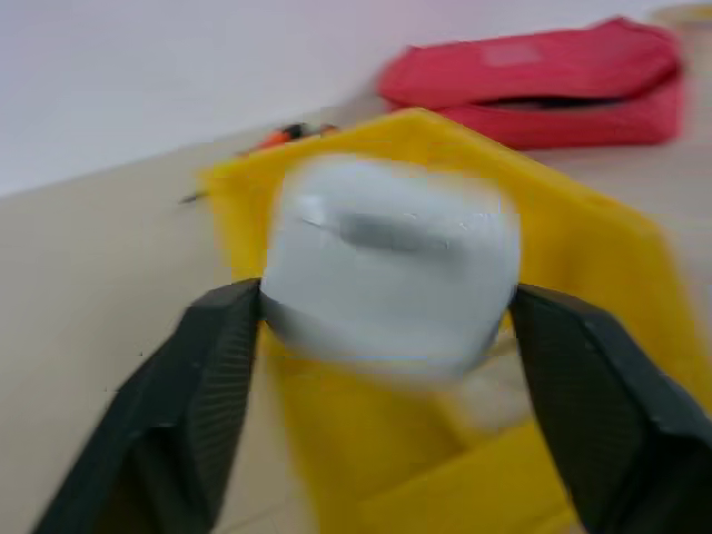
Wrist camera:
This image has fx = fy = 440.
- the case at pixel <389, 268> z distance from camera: 9.0 cm
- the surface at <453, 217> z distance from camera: 8.6 cm
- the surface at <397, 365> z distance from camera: 9.1 cm
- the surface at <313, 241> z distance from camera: 9.1 cm
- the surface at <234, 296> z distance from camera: 8.7 cm
